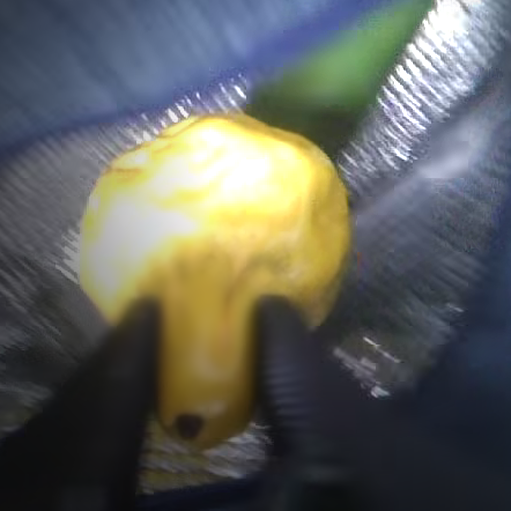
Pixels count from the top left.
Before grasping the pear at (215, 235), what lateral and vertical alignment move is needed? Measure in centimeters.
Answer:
Translate 0.2 cm right and 2.2 cm up.
